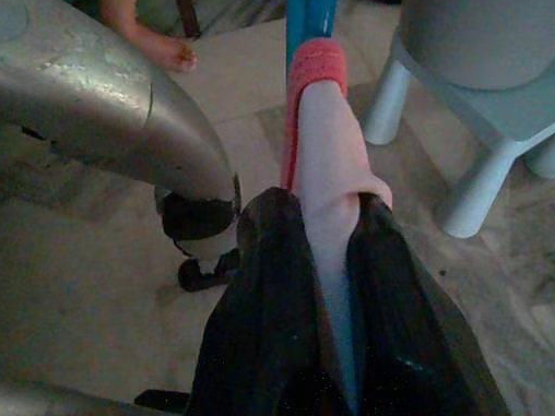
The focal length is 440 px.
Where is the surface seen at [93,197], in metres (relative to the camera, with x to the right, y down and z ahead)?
(-0.389, -0.024, 0.937)

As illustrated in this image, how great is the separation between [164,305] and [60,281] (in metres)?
0.219

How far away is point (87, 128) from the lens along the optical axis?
0.308 meters

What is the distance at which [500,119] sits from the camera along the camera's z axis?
2.040 feet

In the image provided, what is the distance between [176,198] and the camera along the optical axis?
46.9cm

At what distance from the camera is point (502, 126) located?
2.028ft

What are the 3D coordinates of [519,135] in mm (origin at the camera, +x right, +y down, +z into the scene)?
(341, -102, 608)

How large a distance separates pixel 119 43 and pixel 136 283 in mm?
620

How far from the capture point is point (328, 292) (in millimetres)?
71

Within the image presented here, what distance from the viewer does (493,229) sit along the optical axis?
840mm

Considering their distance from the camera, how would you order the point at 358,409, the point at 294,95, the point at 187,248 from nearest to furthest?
the point at 358,409
the point at 294,95
the point at 187,248

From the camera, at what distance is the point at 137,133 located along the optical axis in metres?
0.330

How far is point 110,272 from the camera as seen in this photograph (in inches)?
34.19

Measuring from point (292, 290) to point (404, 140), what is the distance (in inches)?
36.59

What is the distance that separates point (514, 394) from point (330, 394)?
2.620 ft

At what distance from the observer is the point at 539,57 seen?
0.574 metres

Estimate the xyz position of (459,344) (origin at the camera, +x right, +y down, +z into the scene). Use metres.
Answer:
(0.025, 0.019, 0.061)

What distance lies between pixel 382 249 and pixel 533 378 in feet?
2.669

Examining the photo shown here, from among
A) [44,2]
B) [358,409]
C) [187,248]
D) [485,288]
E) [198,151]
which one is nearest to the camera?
[358,409]

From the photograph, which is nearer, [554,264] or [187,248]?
[187,248]

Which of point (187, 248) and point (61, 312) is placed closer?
point (187, 248)
